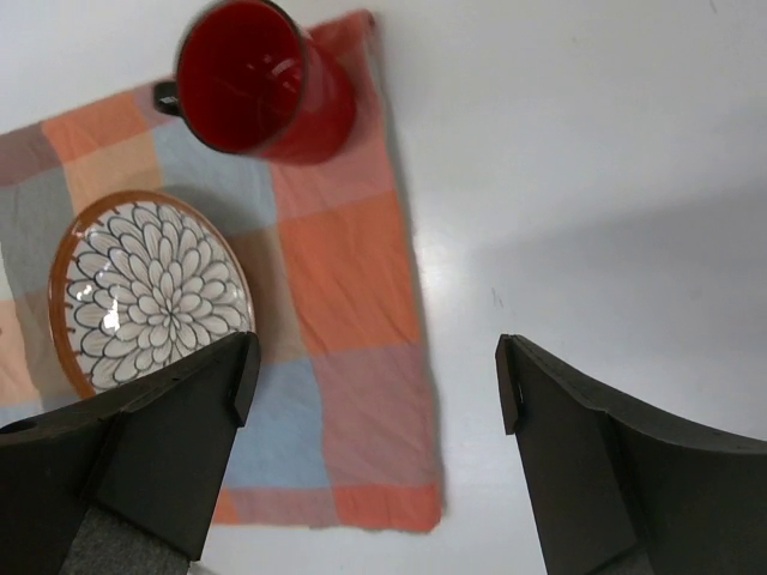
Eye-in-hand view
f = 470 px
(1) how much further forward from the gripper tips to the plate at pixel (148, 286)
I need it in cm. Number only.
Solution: 17.3
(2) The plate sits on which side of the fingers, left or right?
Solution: left
